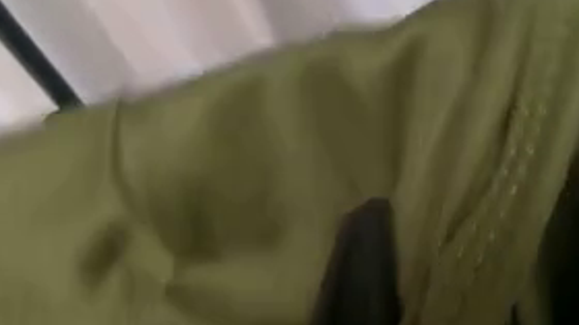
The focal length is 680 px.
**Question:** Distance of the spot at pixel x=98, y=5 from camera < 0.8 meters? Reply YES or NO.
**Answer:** NO

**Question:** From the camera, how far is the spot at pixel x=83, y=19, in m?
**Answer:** 1.41

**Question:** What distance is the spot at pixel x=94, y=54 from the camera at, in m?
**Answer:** 1.47

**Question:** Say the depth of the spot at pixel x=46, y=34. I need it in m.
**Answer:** 1.36

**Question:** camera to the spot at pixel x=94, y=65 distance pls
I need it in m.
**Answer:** 1.47

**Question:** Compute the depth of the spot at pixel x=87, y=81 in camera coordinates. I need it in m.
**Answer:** 1.47

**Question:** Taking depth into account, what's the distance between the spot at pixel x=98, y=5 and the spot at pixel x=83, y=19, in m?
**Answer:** 0.04

